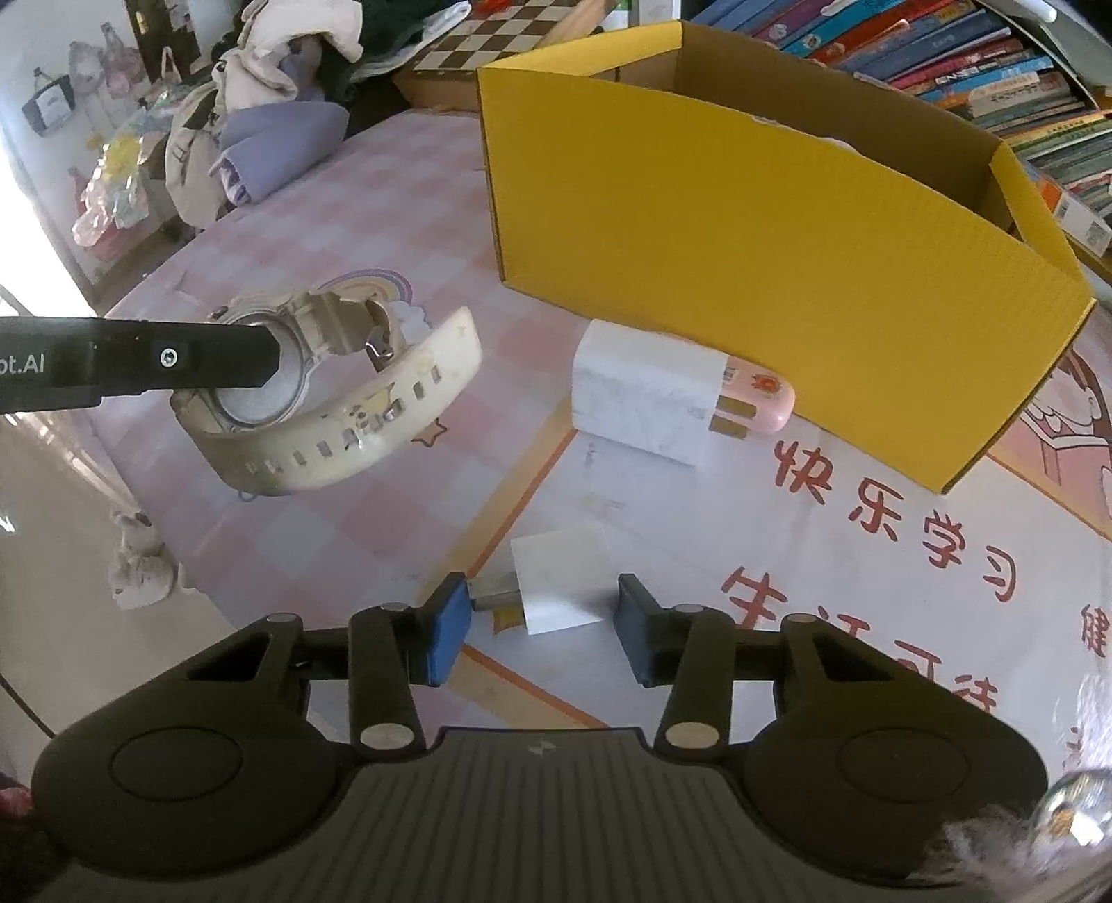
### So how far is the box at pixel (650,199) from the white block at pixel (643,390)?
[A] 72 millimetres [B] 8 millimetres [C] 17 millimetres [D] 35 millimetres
[A]

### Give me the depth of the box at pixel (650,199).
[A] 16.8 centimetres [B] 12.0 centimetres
[A]

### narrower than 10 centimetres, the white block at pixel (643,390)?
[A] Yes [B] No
[A]

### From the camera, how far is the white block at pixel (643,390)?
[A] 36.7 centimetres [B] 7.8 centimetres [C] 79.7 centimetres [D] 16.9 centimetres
[D]

